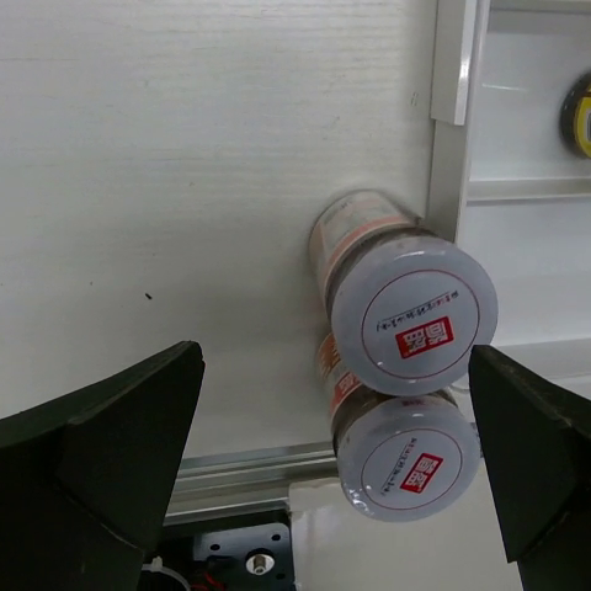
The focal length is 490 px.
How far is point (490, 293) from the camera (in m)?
0.175
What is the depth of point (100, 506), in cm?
9.2
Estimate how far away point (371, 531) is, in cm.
34.5
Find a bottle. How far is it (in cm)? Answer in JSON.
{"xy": [410, 302], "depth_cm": 17.0}
